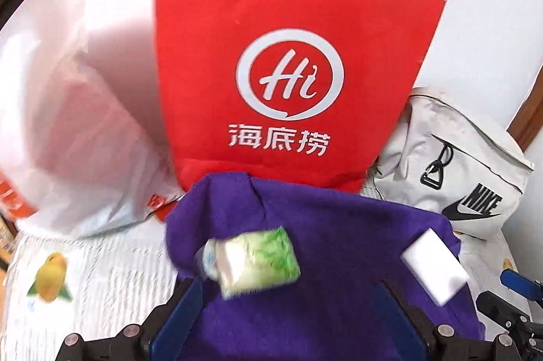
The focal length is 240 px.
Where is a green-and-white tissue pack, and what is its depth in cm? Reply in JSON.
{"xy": [260, 261], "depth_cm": 21.1}
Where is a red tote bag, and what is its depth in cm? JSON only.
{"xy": [288, 76], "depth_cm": 16.5}
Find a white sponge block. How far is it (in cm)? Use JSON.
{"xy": [435, 271], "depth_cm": 23.1}
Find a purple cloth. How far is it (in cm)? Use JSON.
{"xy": [331, 296], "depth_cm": 23.2}
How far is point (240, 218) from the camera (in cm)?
25.4
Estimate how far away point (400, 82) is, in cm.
16.8
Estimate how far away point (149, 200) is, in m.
0.241
